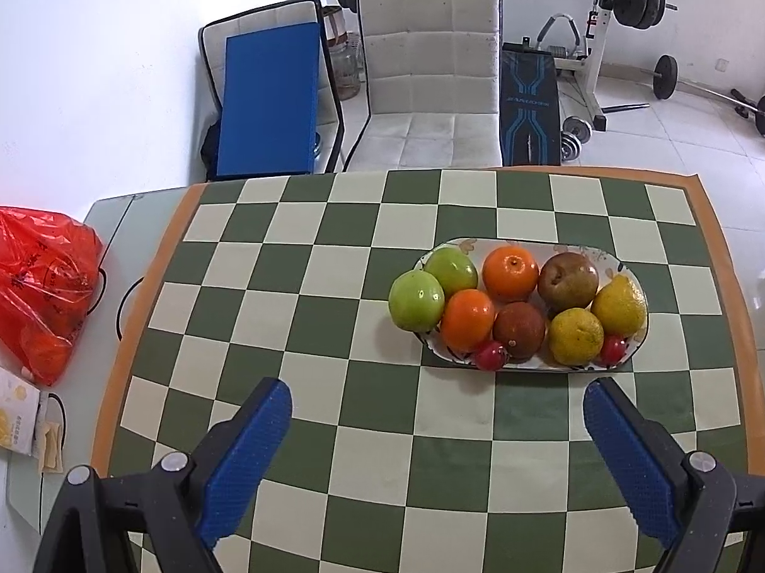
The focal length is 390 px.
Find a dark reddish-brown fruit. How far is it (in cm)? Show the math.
Position in the image: (518, 327)
Endpoints: (502, 308), (539, 349)
Apparent span = sqrt((539 - 502)^2 + (349 - 308)^2) = 55 px
Actual span: about 5.5 cm
Depth = focal length * actual span / apparent span = 390 * 5.5 / 55 = 39.0 cm
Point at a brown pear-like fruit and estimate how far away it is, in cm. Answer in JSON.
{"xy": [568, 279], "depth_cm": 38.0}
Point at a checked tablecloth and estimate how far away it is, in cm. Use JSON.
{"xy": [369, 442], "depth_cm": 36.3}
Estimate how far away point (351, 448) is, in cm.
36.0
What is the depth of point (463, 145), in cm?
104.2
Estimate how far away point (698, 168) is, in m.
1.59
